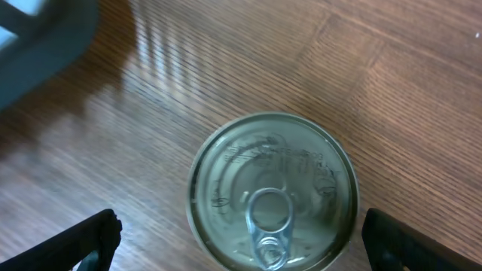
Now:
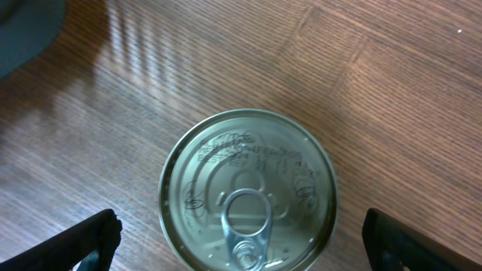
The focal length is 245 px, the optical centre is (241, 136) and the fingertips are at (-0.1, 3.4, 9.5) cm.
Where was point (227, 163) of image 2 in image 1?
[252, 164]
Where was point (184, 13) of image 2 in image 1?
[206, 22]
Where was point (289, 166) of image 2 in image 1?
[311, 167]
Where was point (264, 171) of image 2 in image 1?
[287, 171]
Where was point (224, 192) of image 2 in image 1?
[249, 191]
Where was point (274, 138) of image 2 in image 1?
[297, 140]
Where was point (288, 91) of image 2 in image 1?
[306, 95]
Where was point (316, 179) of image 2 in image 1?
[337, 179]
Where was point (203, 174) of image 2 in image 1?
[229, 173]
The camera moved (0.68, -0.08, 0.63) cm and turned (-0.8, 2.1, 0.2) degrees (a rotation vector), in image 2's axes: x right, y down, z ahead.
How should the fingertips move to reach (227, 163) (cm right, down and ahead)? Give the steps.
Same point in image 1: (252, 164)
Lens distortion: small
Corrected for the turn = (252, 164) rotated by (0.8, -2.1, -0.2) degrees = (243, 160)
Disparity in x = 243 - 227 = 16 px
Pixels from centre = 243 - 241 = 2 px
Depth = (focal length * move right - pixels from centre * move ahead) / disparity = (245 * 0.68 - 2 * 0.63) / 16 = (166.6 - 1.26) / 16 = 165.34 / 16 = 10.3 cm
Right of the camera = (x - centre x) * depth / focal length = (227 - 241) * 10.3 / 245 = -0.6 cm
Down from the camera = (y - centre y) * depth / focal length = (163 - 136) * 10.3 / 245 = 1.1 cm
Offset = (right, down, depth) - fingertips = (-0.6, 1.1, 10.3) - (-0.1, 3.4, 9.5) = (-0.5, -2.3, 0.8) cm
Between the fingers? no
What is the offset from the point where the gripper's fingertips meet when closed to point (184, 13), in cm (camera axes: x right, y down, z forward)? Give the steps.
Same point in image 1: (206, 22)
Lens distortion: small, but the point shifts too little to triangulate reliably
Depth ≈ 14.7 cm
Right of the camera = (x - centre x) * depth / focal length = (184 - 241) * 14.7 / 245 = -3.4 cm
Down from the camera = (y - centre y) * depth / focal length = (13 - 136) * 14.7 / 245 = -7.4 cm
Offset = (right, down, depth) - fingertips = (-3.4, -7.4, 14.7) - (-0.1, 3.4, 9.5) = (-3.3, -10.8, 5.2) cm
Between the fingers? no
